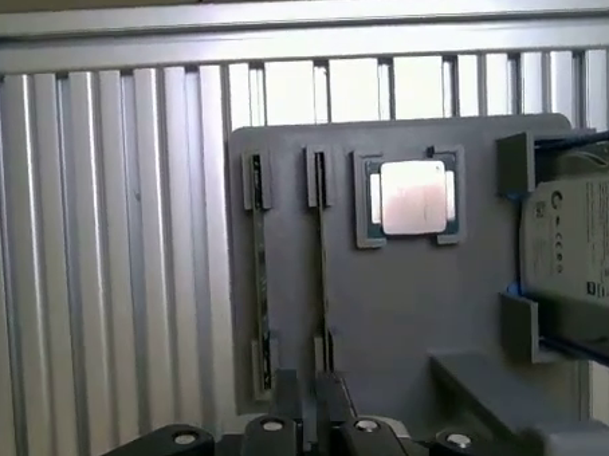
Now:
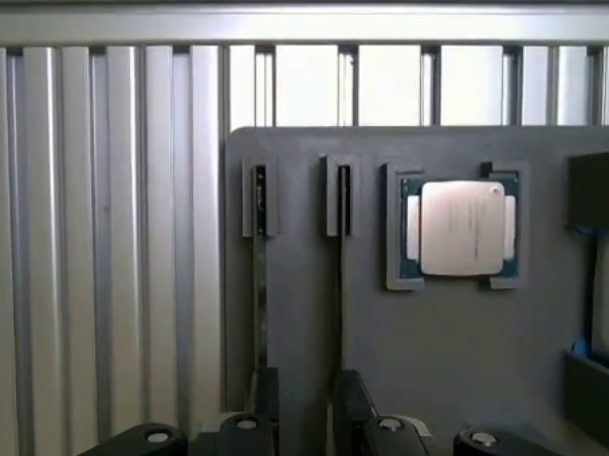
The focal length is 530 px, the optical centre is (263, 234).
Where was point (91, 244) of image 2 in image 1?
[127, 224]
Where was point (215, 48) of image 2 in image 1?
[217, 67]
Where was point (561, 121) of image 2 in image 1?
[490, 112]
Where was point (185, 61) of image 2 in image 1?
[195, 77]
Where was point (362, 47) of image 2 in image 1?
[332, 61]
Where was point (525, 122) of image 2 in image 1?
[462, 114]
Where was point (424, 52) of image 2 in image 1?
[381, 63]
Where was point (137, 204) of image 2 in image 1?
[161, 191]
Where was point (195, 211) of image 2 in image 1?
[206, 194]
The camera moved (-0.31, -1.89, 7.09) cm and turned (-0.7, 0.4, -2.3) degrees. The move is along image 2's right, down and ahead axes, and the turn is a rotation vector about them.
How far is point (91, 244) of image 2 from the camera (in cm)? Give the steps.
In image 1: (127, 224)
Lens distortion: small
With the camera's turn undone = (127, 224) rotated by (0.7, -0.4, 2.3) degrees = (124, 212)
Shift in x = 124 - 91 = 33 px
Pixels from centre = 124 - 263 = -139 px
Depth = (focal length × move right - pixels from centre × move ahead) / shift = (530 × (-0.31) - (-139) × 7.09) / 33 = (-164.3 - (-985.51)) / 33 = 821.21 / 33 = 24.9 cm
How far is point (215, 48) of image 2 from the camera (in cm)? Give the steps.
In image 1: (217, 67)
Lens distortion: small
With the camera's turn undone = (217, 67) rotated by (0.7, -0.4, 2.3) degrees = (220, 58)
Shift in y = 58 - 48 = 10 px
Pixels from centre = 58 - 234 = -176 px
Depth = (focal length × move down - pixels from centre × move ahead) / shift = (530 × (-1.89) - (-176) × 7.09) / 10 = (-1001.7 - (-1247.84)) / 10 = 246.14 / 10 = 24.6 cm
